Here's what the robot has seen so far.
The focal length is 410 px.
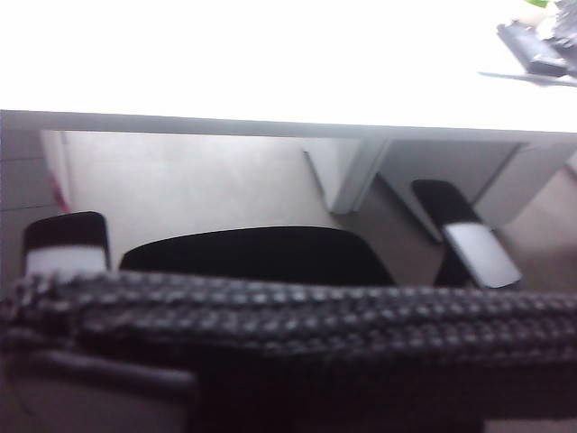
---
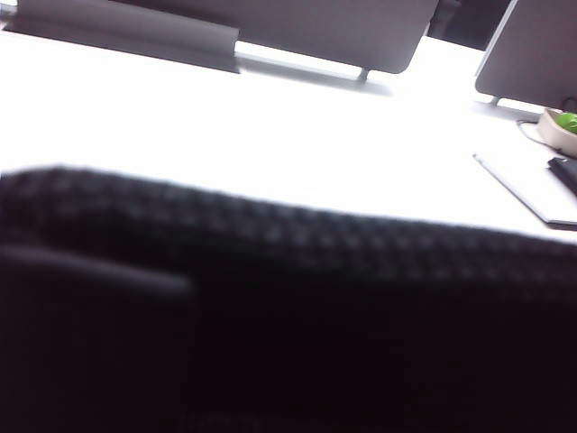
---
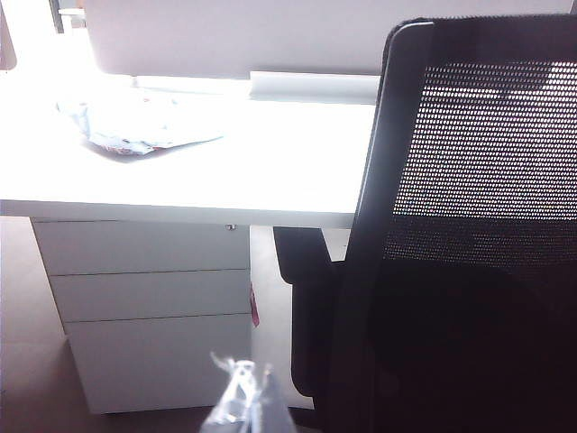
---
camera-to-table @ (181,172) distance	25 inches
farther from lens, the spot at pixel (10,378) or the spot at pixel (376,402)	the spot at pixel (10,378)
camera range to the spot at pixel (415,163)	16 inches
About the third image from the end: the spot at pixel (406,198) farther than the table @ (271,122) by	50 inches
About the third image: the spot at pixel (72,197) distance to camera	22 inches
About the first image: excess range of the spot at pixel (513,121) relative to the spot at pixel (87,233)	6 inches
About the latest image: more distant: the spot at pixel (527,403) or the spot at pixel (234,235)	the spot at pixel (234,235)
